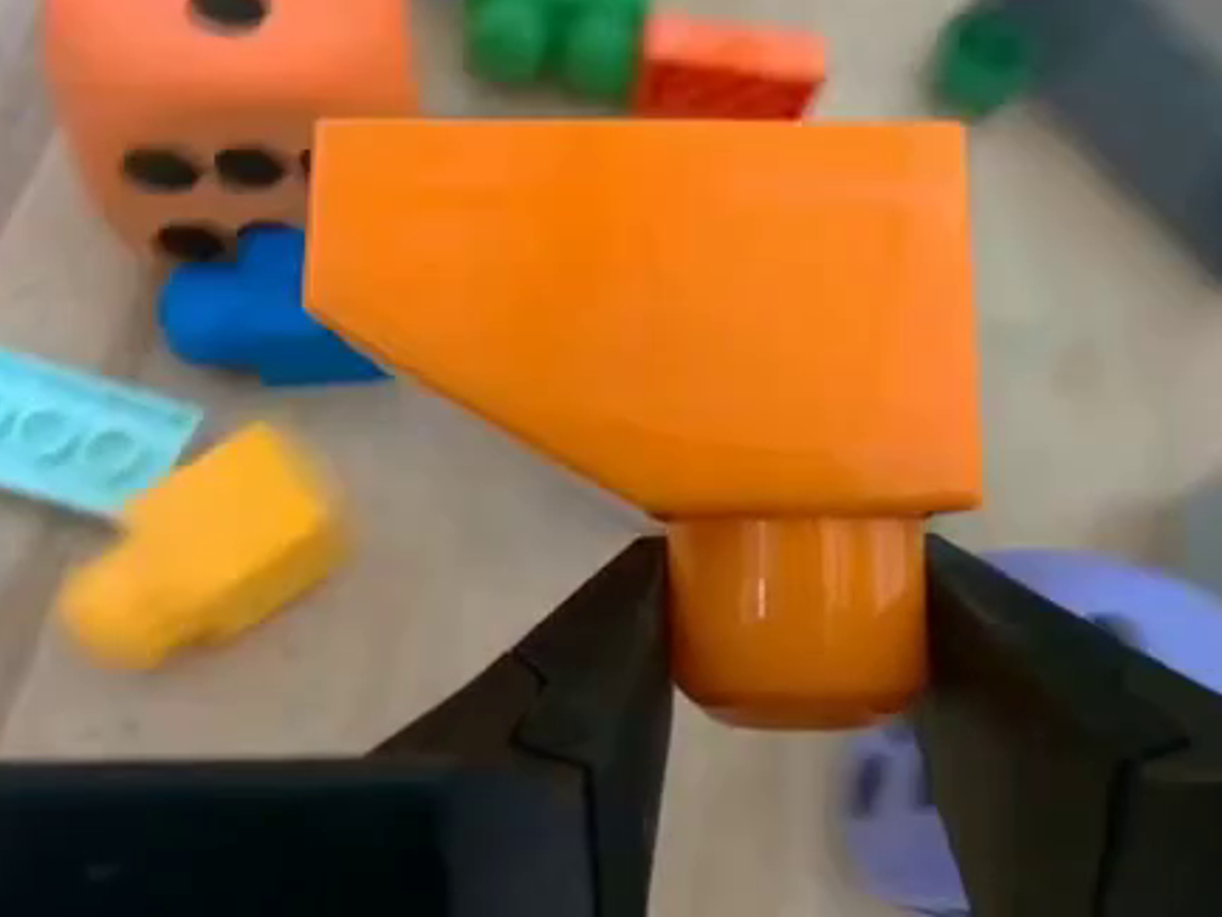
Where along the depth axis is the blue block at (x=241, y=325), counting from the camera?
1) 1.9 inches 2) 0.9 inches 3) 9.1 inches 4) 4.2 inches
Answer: 3
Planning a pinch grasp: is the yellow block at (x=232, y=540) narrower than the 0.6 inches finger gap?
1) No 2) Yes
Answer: 1
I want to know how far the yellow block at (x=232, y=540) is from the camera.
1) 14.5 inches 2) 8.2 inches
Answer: 2
